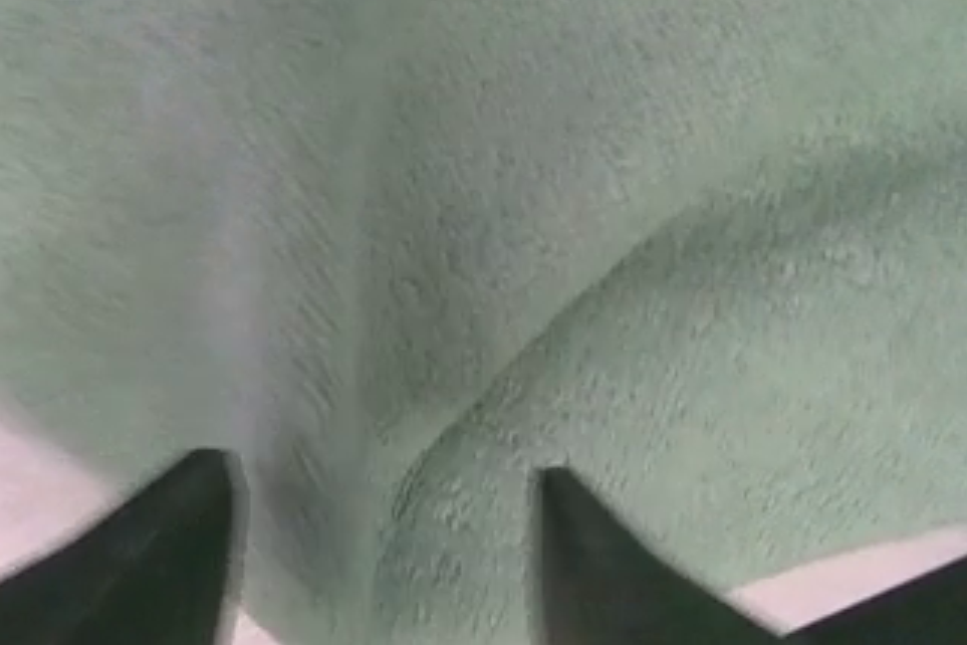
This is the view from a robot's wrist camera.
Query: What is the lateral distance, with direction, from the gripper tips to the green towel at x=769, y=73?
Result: right: 5.6cm
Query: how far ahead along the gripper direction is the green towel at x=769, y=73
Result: around 6.2cm
